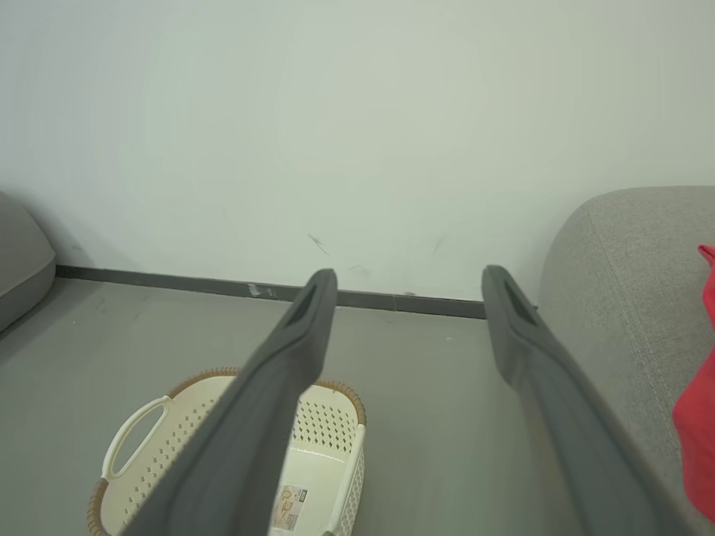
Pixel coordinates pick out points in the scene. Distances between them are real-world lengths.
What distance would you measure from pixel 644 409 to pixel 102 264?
1.182m

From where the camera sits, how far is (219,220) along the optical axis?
78.9 cm

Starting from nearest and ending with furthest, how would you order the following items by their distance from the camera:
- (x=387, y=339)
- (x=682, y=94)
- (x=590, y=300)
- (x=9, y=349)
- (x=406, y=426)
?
(x=590, y=300) < (x=682, y=94) < (x=406, y=426) < (x=387, y=339) < (x=9, y=349)

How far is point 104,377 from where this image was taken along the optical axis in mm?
764

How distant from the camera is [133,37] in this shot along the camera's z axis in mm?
605

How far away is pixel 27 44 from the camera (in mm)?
681

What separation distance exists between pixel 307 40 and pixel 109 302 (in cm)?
82.8

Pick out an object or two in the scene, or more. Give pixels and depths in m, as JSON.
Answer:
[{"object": "basket", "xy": [315, 445], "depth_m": 0.550}, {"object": "seat", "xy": [620, 260], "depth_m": 0.326}]

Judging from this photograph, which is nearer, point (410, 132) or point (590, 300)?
point (590, 300)

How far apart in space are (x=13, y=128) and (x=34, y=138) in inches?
2.07

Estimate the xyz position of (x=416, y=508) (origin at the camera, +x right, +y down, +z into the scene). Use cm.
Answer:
(7.8, 31.7, 47.4)

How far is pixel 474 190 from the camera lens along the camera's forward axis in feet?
1.845

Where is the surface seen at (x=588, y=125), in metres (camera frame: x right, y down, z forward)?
(0.303, -0.187, 0.453)

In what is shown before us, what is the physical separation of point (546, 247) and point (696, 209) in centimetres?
24.4

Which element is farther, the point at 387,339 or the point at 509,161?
the point at 387,339

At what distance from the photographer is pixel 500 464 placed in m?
0.498

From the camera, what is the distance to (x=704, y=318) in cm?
23.9

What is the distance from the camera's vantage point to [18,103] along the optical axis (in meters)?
0.773
